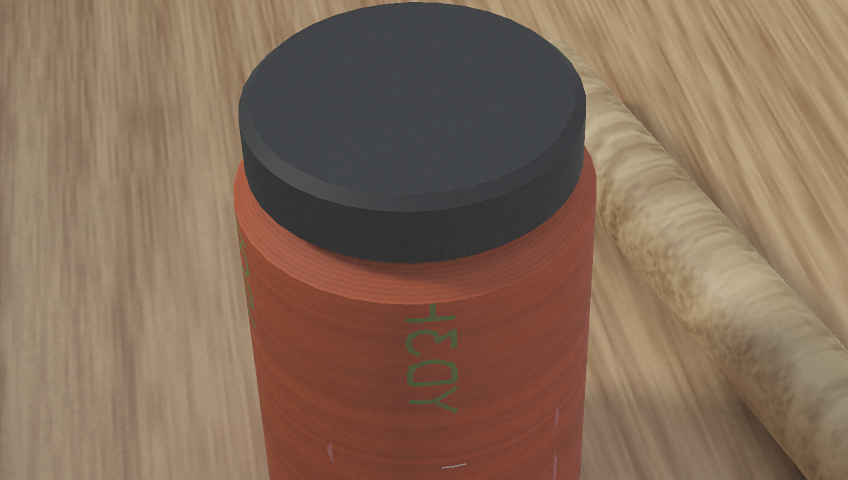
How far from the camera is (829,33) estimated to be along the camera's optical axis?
19.28 inches

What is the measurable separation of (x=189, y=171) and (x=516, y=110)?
7.31 inches

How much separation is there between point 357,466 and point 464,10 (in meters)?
0.087

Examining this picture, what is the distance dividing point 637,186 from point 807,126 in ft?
0.264

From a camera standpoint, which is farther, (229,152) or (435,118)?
(229,152)

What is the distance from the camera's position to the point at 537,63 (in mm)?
290

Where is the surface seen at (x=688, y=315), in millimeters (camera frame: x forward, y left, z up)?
(378, -61, -18)

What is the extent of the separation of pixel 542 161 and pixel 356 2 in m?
0.250

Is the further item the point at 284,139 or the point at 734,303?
the point at 734,303

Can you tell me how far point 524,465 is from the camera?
0.309 meters

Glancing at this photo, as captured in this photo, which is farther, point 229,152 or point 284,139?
point 229,152

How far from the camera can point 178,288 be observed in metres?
0.411

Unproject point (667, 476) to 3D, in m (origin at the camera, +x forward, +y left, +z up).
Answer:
(0.361, -0.054, -0.052)

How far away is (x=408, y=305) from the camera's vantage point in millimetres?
273

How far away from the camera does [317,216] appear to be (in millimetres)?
269

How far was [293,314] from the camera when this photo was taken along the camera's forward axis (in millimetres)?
285

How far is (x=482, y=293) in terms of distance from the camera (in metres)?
0.274

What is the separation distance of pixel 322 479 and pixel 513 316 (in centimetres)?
5.6

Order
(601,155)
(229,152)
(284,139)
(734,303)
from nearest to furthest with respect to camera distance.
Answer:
(284,139) < (734,303) < (601,155) < (229,152)

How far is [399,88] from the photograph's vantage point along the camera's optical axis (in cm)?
28.5

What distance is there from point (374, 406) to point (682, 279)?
0.378 ft

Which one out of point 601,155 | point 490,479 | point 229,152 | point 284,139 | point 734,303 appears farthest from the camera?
point 229,152

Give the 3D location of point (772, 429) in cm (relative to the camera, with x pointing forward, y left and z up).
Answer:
(35.6, -7.6, -4.1)
